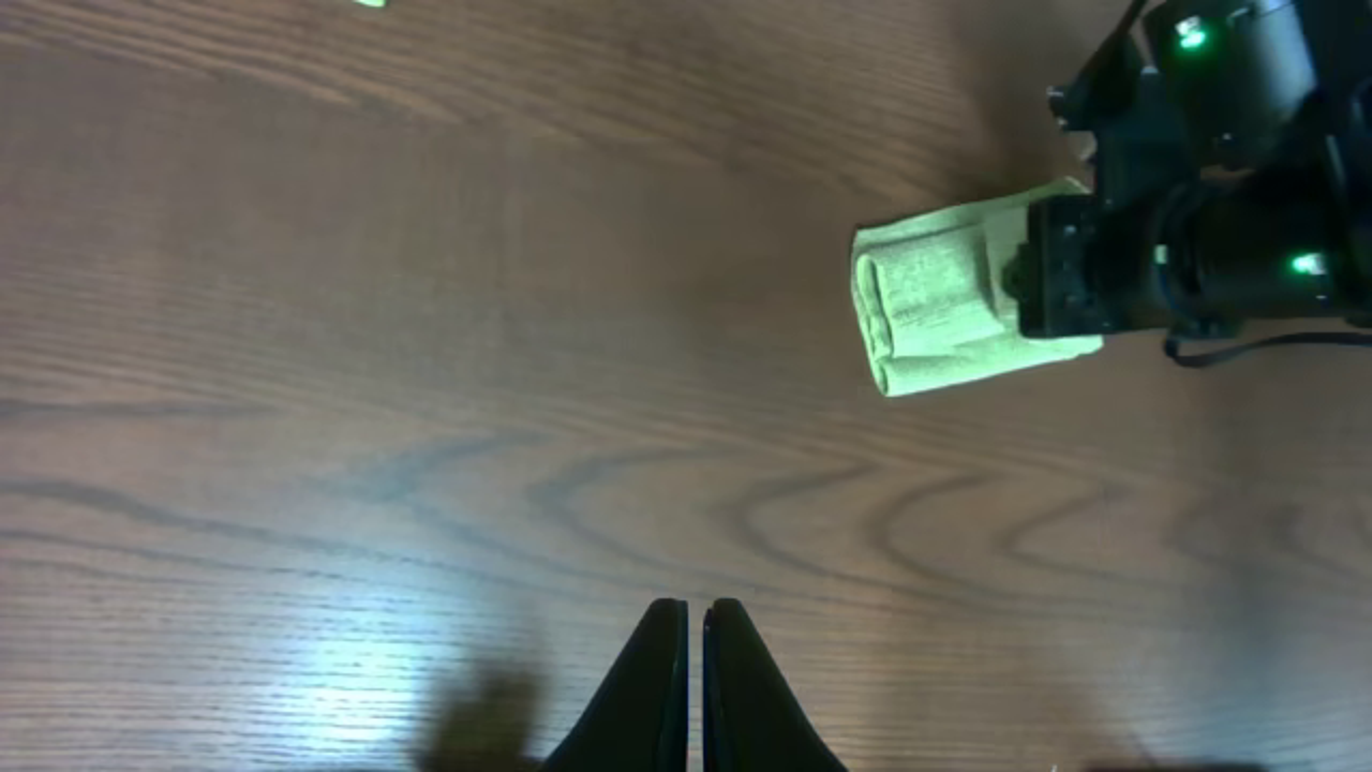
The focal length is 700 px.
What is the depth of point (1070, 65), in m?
0.52
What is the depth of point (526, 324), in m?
0.41
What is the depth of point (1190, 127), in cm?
23.9
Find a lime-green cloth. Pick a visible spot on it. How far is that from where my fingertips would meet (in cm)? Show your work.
Where the fingertips would meet: at (684, 634), depth ≈ 9.5 cm
Lime-green cloth: at (935, 307), depth ≈ 44.5 cm
Ahead = object depth - fingertip depth = 44.5 - 9.5 = 35.0 cm
Right of the fingertips ≈ 15.7 cm
Down from the fingertips ≈ -8.5 cm
Distance = sqrt(ahead^2 + right^2 + down^2) = sqrt(35.0^2 + 15.7^2 + (-8.5)^2) = 39.3 cm
